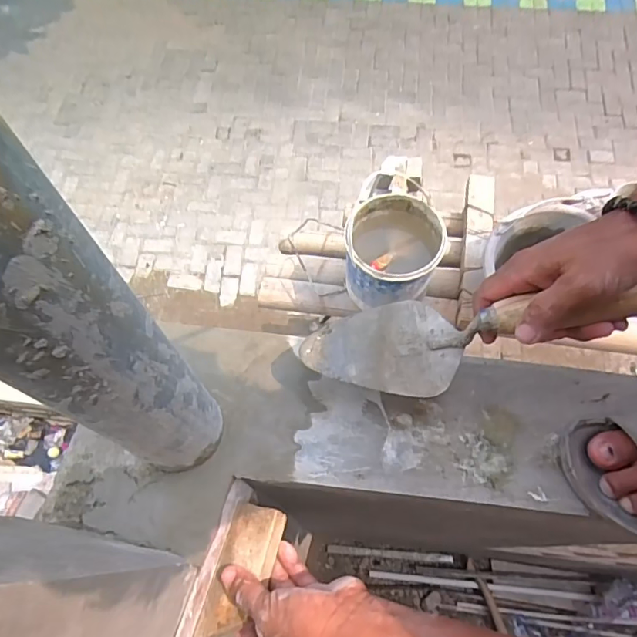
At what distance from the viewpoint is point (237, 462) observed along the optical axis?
414mm

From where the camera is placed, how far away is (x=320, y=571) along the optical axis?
177.8 centimetres

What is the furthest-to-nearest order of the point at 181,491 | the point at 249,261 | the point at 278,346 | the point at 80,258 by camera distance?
the point at 249,261 > the point at 278,346 > the point at 181,491 > the point at 80,258

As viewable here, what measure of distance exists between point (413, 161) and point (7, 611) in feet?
3.927

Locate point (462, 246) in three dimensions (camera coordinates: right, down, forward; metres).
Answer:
(0.308, -0.154, 1.062)

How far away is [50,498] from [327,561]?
5.305ft

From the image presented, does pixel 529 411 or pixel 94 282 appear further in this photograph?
pixel 529 411

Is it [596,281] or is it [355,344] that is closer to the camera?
[596,281]

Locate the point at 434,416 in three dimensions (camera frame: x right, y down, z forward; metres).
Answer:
(0.103, 0.088, 0.437)

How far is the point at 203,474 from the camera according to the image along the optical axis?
40.7cm

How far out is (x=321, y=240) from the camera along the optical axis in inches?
42.90

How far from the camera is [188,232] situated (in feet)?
8.489

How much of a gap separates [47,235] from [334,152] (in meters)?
2.653

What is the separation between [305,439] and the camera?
42.8 centimetres

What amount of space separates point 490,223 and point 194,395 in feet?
2.884

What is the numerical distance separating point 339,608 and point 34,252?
29.9 centimetres

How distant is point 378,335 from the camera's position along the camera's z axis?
422mm

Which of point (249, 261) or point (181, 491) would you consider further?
point (249, 261)

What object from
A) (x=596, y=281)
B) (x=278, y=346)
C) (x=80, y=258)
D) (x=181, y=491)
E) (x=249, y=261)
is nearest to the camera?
(x=80, y=258)

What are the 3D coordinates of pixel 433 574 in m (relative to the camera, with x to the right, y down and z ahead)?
(0.414, 0.929, 1.759)

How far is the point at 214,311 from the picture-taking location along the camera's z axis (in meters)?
2.517

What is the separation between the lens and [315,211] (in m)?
2.656

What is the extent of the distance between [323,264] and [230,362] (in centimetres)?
63.1
